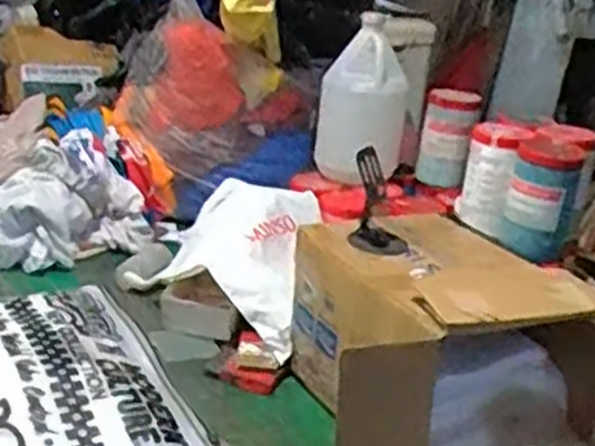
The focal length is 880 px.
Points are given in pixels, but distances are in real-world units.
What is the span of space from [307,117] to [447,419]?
966mm

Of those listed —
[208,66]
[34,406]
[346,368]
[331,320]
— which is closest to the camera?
[34,406]

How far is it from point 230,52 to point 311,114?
219 millimetres

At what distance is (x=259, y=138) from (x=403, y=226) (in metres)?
0.644

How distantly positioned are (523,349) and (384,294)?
192 millimetres

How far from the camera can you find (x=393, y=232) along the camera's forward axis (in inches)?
52.15

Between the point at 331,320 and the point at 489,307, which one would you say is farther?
the point at 331,320

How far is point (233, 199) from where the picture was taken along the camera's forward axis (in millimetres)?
1534

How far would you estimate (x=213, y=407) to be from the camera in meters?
1.208

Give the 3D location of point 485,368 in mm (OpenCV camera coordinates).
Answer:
(233, 182, 1105)

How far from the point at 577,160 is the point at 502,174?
123 millimetres

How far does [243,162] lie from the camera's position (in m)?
1.928

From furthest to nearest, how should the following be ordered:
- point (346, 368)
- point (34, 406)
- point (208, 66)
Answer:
point (208, 66) → point (346, 368) → point (34, 406)

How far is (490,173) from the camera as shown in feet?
4.825

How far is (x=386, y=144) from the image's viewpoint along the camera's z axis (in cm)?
179.5

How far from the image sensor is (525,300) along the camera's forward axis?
1.056 m

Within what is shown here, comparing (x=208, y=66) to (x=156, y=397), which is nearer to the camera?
(x=156, y=397)

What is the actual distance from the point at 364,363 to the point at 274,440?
26.3cm

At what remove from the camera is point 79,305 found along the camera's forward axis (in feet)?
2.352

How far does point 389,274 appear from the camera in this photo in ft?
3.747

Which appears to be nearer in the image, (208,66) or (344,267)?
(344,267)

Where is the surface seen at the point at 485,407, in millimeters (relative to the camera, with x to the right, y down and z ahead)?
(239, 236, 1130)

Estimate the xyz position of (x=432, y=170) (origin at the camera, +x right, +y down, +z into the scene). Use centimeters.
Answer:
(26.7, -10.4, 178.0)
